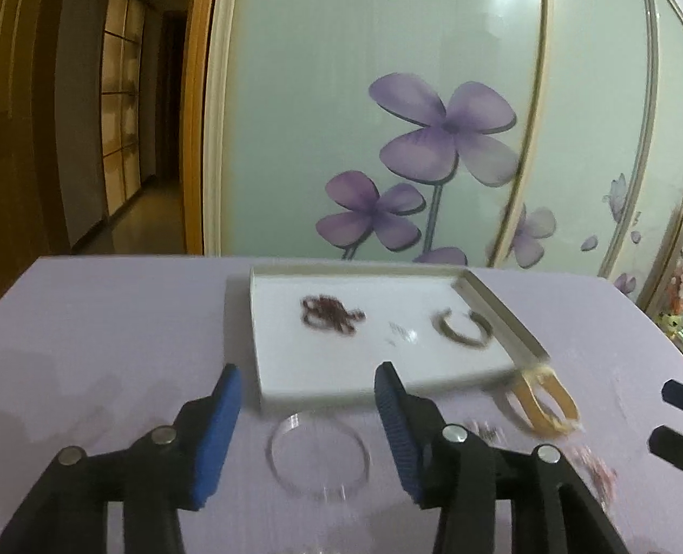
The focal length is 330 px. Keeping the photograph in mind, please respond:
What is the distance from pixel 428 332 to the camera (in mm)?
354

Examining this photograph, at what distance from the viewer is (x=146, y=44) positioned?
2.279 meters

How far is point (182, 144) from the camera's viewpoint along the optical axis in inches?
23.65

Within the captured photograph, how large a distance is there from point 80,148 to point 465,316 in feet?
7.540

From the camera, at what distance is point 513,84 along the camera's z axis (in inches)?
27.15

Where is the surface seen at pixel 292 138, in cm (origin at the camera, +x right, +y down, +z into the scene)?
(-10.1, -30.2, 67.4)

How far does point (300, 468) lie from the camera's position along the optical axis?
0.196m

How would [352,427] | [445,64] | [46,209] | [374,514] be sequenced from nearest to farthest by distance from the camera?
[374,514] < [352,427] < [445,64] < [46,209]

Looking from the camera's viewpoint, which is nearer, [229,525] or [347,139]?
[229,525]

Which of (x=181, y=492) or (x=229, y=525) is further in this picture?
(x=229, y=525)

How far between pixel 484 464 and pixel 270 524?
6.32 inches

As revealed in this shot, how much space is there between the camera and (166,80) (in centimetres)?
276.8

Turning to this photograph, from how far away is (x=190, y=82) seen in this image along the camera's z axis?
21.00 inches

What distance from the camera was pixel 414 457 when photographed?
0.229 feet

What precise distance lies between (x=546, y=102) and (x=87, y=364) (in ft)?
3.763

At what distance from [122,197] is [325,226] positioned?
257.1 centimetres

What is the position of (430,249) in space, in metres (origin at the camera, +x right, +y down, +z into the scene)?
(0.248, -0.077, 0.902)

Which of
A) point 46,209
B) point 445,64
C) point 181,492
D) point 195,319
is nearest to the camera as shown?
point 181,492

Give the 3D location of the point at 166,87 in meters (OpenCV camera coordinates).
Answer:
(-1.829, -2.099, 2.822)

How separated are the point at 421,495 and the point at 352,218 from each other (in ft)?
2.517

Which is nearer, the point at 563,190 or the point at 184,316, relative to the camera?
the point at 184,316

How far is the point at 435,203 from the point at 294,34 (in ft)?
1.749

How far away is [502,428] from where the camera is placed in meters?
0.248
